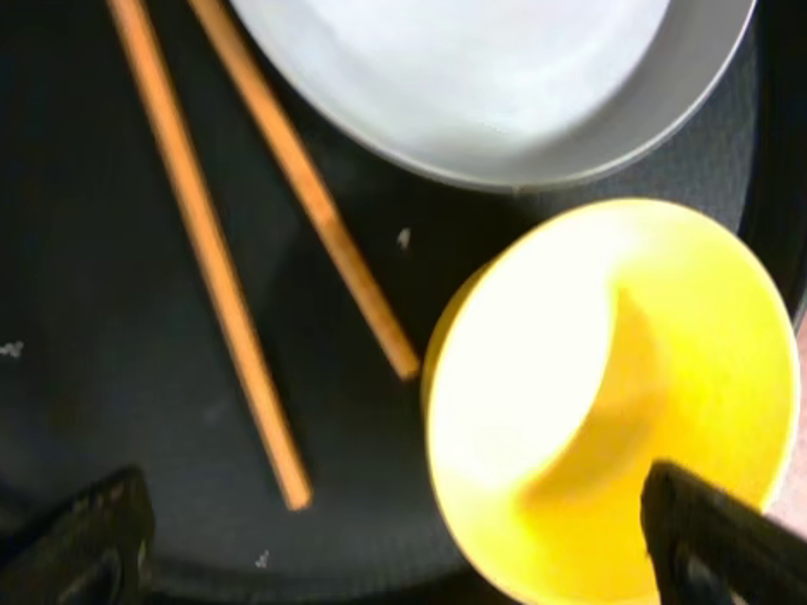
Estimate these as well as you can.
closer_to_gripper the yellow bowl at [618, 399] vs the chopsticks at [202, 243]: The chopsticks
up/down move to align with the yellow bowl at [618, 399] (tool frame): Down: 5.3 cm
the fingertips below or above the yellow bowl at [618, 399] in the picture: Below
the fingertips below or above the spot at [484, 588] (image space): Above
